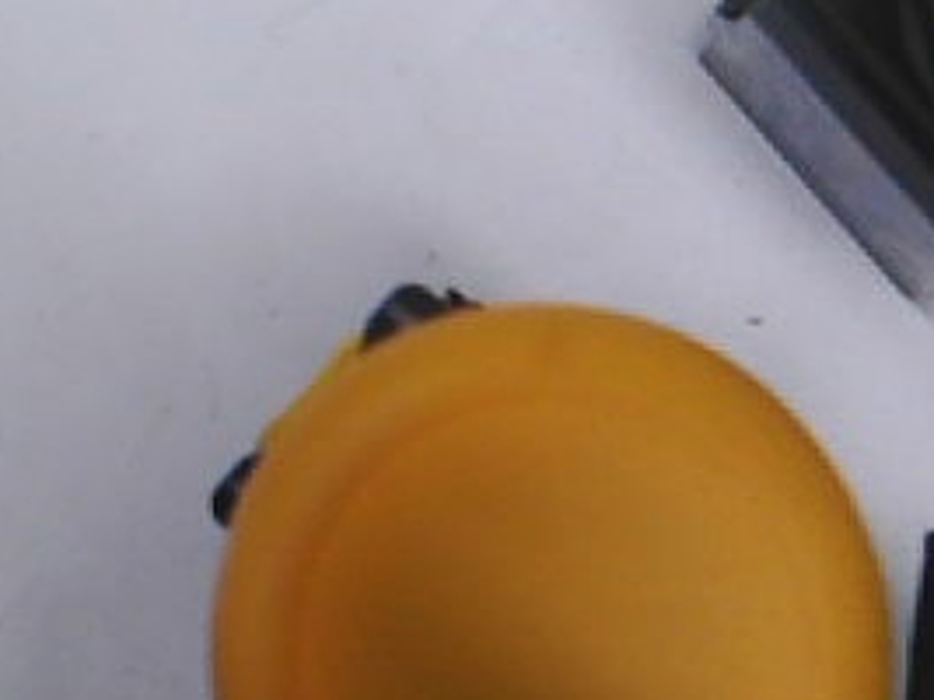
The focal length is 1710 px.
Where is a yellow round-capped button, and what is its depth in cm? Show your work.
Pixel: (550, 621)
Endpoints: (218, 652), (886, 652)
Size in pixels = 886 - 218 = 668 px
Physical size ≈ 3.7 cm
Distance from the camera = focal length · physical size / size in pixels = 1710 · 3.7 / 668 = 9.5 cm
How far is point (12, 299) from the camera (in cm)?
17.1
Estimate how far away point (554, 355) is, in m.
0.10
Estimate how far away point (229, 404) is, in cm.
17.0
